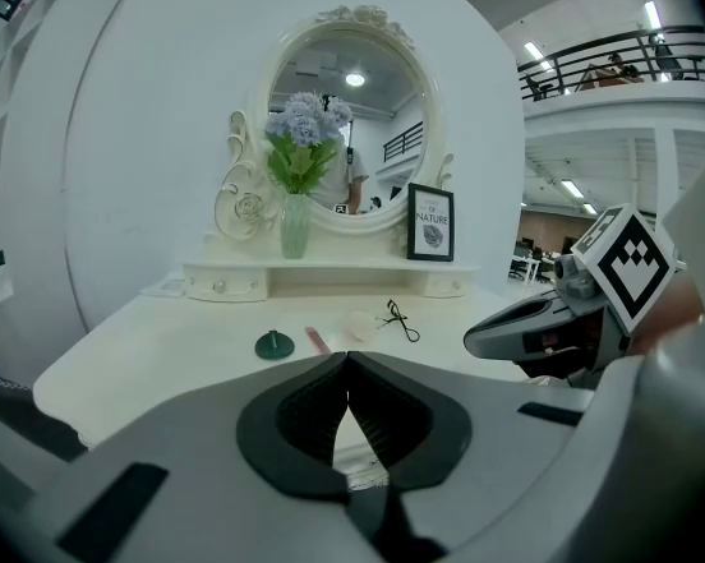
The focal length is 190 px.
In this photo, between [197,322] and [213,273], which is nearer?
[197,322]

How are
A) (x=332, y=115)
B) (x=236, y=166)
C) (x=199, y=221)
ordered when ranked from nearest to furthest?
1. (x=332, y=115)
2. (x=236, y=166)
3. (x=199, y=221)

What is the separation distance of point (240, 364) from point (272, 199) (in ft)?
1.18

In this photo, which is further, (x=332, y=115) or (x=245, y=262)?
(x=245, y=262)

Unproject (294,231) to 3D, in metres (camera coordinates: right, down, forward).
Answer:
(-0.109, -0.093, 0.342)

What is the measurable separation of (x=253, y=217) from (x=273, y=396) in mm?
432

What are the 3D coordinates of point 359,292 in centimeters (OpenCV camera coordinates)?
(1.8, 2.9, 48.4)

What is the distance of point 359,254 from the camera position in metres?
0.51

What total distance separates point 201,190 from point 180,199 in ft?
0.21

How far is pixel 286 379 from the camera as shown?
3.11 inches

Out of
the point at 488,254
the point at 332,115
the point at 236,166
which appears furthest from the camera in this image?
the point at 488,254

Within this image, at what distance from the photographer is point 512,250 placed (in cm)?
82.8

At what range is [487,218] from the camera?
25.95 inches

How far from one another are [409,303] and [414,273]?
108mm

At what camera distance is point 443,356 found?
0.916ft

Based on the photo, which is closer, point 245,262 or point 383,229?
point 245,262

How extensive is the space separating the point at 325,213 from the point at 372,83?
436 millimetres

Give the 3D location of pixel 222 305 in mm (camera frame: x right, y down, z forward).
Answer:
(-249, 52, 329)

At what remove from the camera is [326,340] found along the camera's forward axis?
0.29 metres

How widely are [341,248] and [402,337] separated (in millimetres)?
278

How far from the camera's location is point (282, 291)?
0.43m

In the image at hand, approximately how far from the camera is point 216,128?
0.32 meters

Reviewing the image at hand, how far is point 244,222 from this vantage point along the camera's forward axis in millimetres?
399
